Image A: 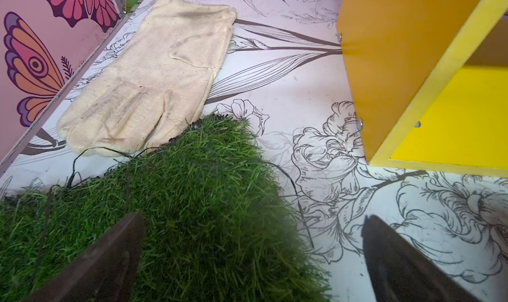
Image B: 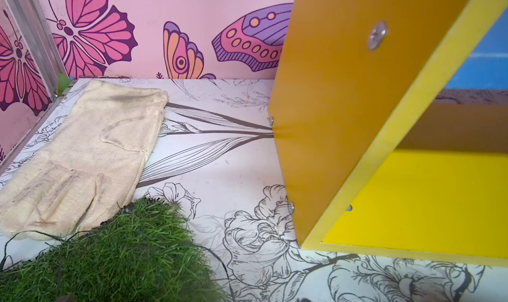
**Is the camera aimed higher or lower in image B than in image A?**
higher

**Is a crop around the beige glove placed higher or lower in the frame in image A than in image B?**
higher

